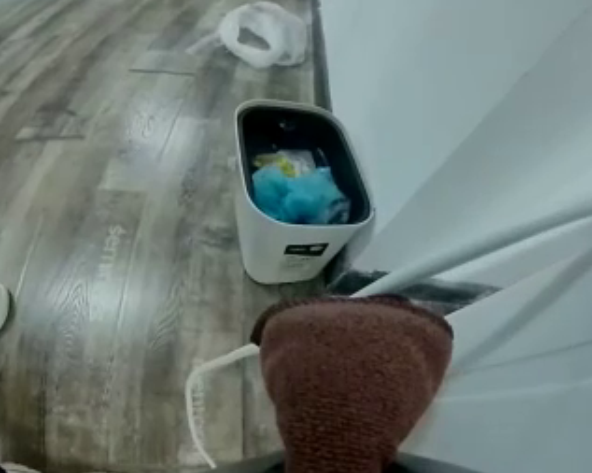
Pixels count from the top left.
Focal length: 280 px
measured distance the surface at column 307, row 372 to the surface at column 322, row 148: 19 inches
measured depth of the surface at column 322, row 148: 20 inches
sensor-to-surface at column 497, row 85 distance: 8 inches
